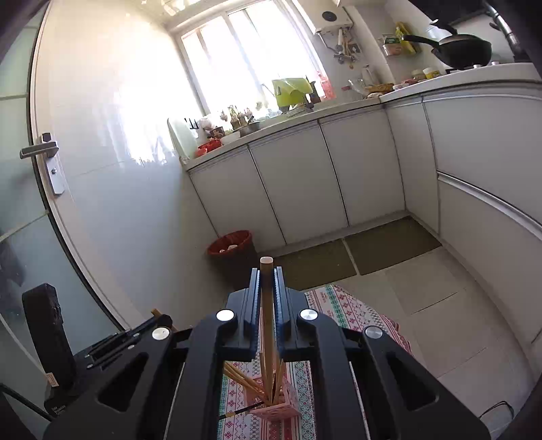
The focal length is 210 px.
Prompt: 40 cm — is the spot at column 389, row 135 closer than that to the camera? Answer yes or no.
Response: No.

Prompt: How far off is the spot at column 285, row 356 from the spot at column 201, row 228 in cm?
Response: 114.7 cm.

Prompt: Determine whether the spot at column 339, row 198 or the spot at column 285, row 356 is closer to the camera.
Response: The spot at column 285, row 356.

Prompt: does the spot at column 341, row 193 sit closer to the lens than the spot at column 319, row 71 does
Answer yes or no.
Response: Yes.

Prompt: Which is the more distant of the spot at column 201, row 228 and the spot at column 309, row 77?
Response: The spot at column 309, row 77.

